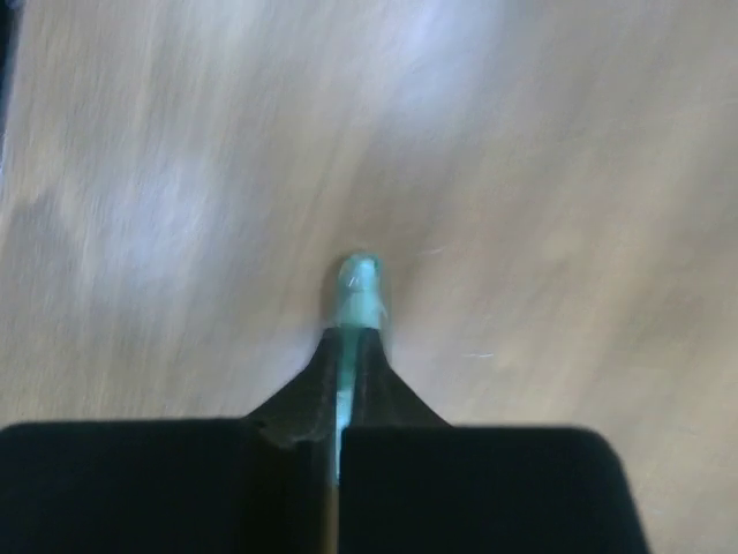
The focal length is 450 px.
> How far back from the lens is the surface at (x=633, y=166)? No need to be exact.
Around 0.16 metres
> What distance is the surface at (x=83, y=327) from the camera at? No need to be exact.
Around 0.16 metres
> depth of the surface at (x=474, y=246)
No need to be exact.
Around 0.17 metres
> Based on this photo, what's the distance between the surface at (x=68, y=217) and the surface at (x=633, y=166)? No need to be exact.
Around 0.20 metres
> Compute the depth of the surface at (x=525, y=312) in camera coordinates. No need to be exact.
Around 0.18 metres
